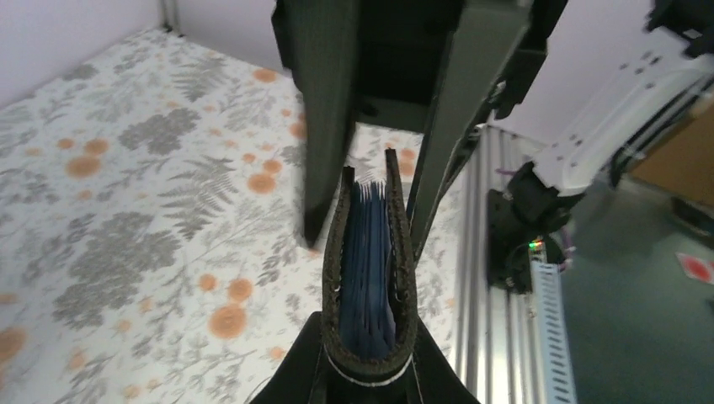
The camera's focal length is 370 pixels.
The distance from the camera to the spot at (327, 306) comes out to 7.5cm.
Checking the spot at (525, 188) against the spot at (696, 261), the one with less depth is the spot at (525, 188).
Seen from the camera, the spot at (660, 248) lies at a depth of 67.3cm.
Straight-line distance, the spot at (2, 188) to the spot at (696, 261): 110.3cm.
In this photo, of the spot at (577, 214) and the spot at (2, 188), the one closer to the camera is the spot at (2, 188).
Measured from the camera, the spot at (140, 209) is 47.4cm away.
